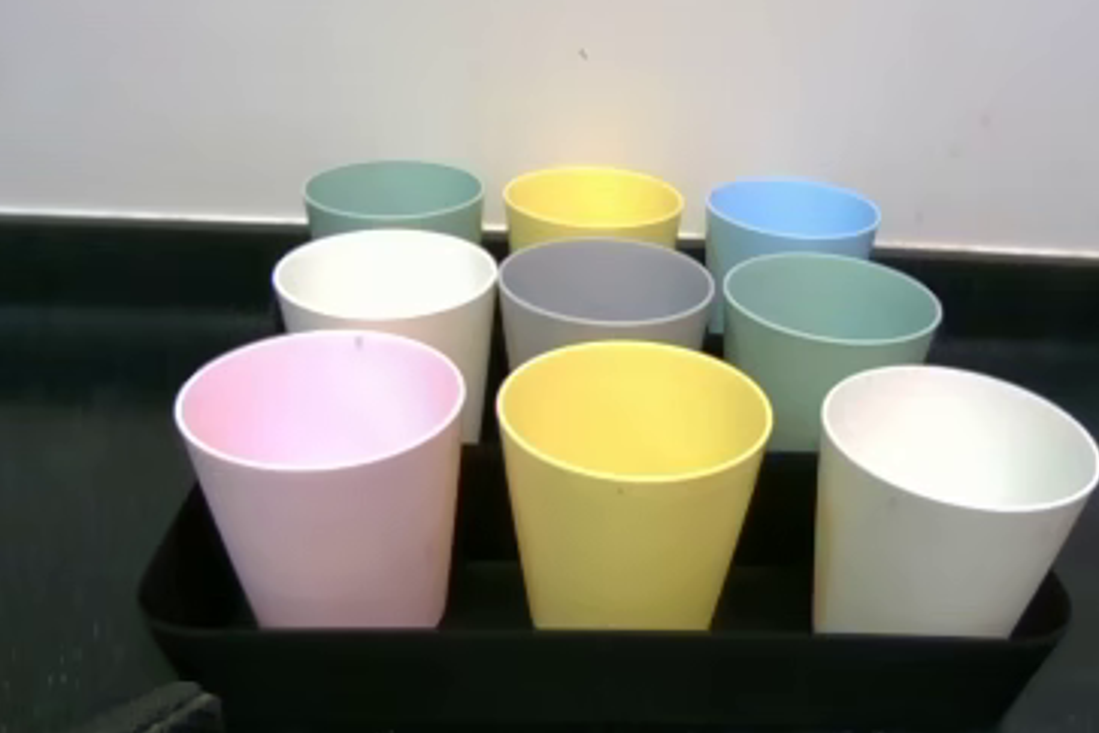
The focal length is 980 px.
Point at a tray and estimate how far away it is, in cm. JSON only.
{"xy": [600, 658], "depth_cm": 26.7}
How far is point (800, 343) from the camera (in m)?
0.320
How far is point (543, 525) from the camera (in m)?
0.263
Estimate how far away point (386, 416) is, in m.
0.291
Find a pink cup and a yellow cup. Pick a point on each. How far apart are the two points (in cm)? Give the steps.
Pink cup: pixel (325, 477), depth ≈ 23.6 cm
Yellow cup: pixel (631, 483), depth ≈ 24.3 cm
Difference in the image plane ≈ 7.4 cm
Depth difference = 24.3 - 23.6 = 0.7 cm
Total distance = √(difference in the image plane² + depth difference²) = √(7.4² + 0.7²) = 7.4 cm
